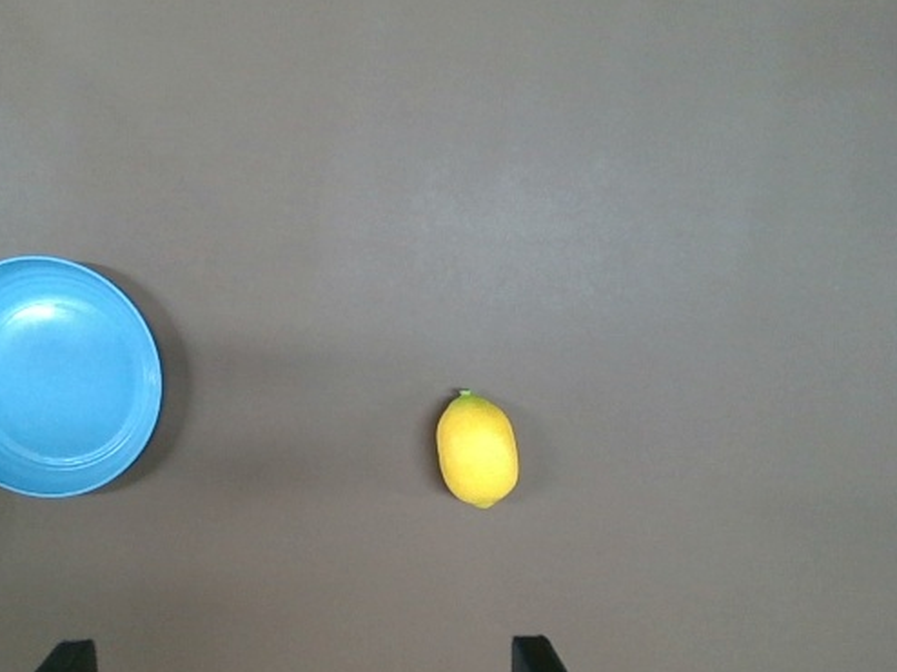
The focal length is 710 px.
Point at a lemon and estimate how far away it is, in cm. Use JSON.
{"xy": [476, 434], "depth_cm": 53.6}
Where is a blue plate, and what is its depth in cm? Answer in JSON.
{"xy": [44, 375], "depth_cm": 58.7}
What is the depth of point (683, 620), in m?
0.60
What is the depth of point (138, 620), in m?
0.62
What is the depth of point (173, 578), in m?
0.62
